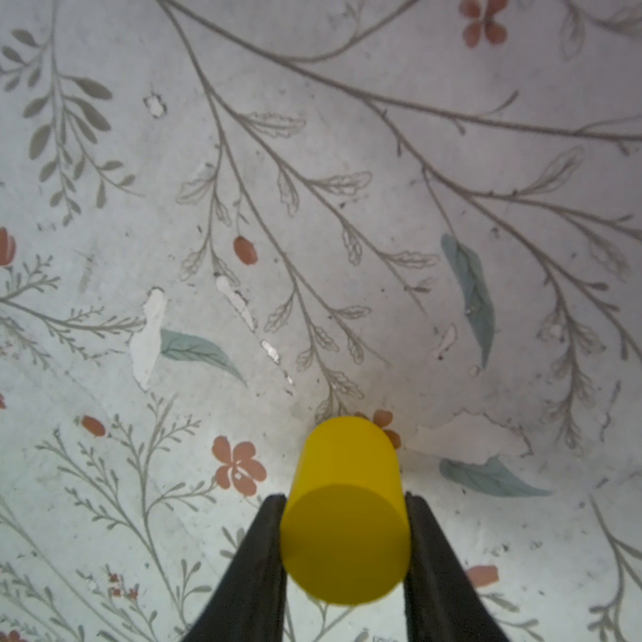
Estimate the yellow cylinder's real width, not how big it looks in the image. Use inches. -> 1.1 inches
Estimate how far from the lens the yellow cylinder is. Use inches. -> 3.1 inches
